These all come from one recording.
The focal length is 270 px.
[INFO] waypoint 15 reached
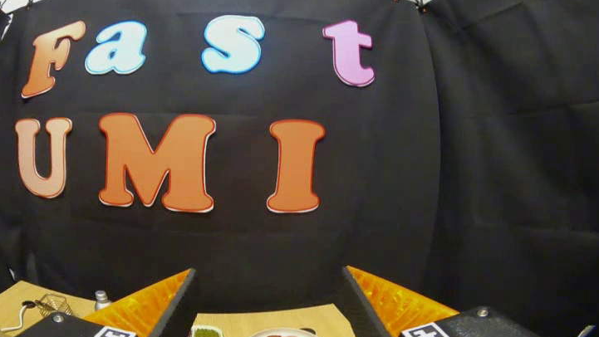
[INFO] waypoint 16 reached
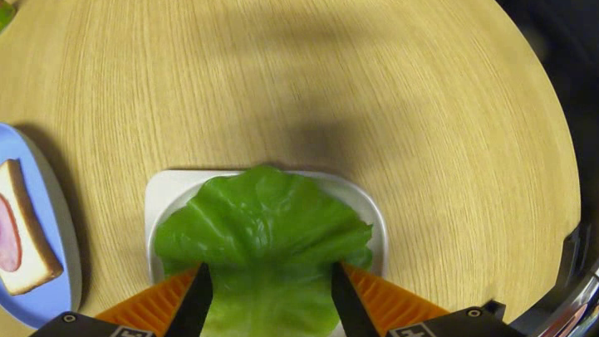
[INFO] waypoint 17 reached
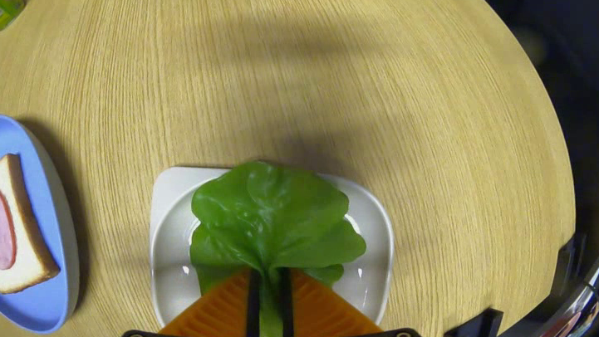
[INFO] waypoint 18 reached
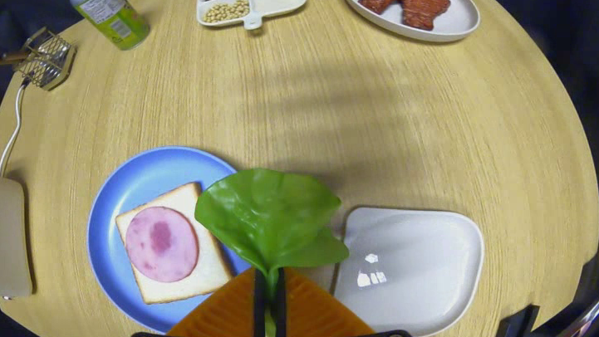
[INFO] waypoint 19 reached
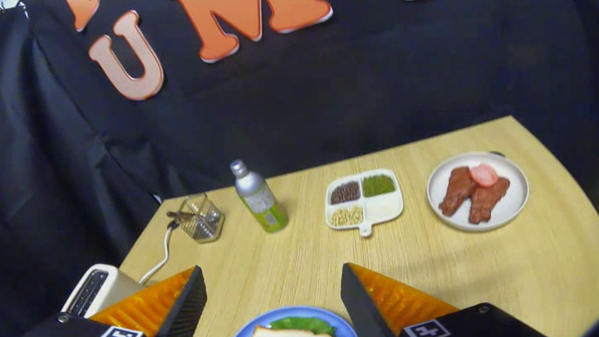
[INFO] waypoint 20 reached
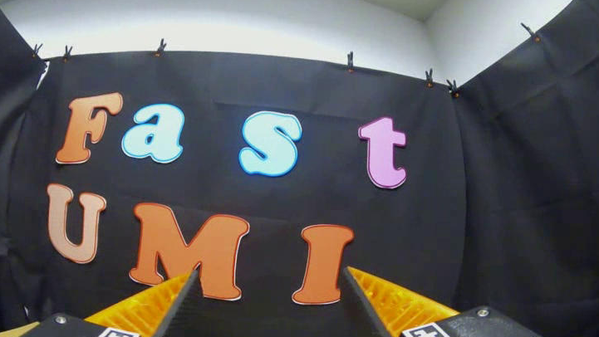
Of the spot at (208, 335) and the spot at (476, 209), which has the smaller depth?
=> The spot at (208, 335).
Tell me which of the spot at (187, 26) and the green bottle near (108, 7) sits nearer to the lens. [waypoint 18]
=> The green bottle near (108, 7).
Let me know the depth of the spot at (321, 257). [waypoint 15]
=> 77.6 cm.
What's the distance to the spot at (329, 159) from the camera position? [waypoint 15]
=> 76.4 cm.
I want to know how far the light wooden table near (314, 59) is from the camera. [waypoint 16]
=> 17.1 cm.
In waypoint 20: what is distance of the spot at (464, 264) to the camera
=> 77.7 cm.
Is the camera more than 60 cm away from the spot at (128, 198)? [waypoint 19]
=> Yes.
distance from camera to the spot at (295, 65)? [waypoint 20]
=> 92.9 cm.
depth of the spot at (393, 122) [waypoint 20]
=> 90.5 cm.
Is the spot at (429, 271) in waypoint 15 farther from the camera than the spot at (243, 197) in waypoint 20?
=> Yes.
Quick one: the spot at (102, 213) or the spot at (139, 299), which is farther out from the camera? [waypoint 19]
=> The spot at (102, 213).
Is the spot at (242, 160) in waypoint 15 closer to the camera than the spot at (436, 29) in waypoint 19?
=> No.
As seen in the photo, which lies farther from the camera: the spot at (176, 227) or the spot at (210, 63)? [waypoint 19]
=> The spot at (176, 227).
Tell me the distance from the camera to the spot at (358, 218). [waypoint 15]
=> 79.7 cm.
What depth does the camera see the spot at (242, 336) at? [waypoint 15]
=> 58.9 cm.
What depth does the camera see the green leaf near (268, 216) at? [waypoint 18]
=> 15.2 cm.
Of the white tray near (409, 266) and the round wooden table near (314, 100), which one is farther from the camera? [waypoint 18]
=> The round wooden table.
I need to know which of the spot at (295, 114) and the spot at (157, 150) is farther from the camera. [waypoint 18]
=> The spot at (295, 114).
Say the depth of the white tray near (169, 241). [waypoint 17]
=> 14.5 cm.
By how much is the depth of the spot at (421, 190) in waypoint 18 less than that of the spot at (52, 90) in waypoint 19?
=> 48.7 cm.
